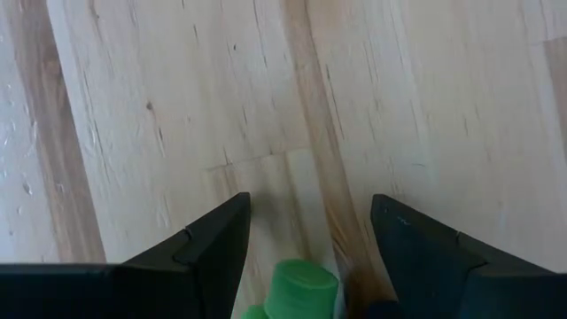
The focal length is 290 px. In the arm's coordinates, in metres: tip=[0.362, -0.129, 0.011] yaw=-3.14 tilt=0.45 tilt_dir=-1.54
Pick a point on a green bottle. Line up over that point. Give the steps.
Green bottle: pixel (299, 288)
Where the gripper would land: (311, 211)
Error right in the picture ≈ -0.005 m
Error up in the picture ≈ -0.024 m
Picture right, in the arm's axes = (cos(yaw), sin(yaw)) = (cos(-3.14), sin(-3.14)) = (-1.000, -0.002)
Picture up, in the arm's axes = (-sin(yaw), cos(yaw)) = (0.002, -1.000)
Move = error right * picture right + error up * picture up = -0.005 * (-1.000, -0.002) + (-0.024) * (0.002, -1.000) = (0.005, 0.024) m
New position = tip + move = (0.362, -0.129) + (0.005, 0.024) = (0.367, -0.105) m
Length of the move = sqrt(0.005^2 + 0.024^2) = 0.025 m
Lined up to begin with (within 0.02 m)? 0.025 >= 0.02, so no
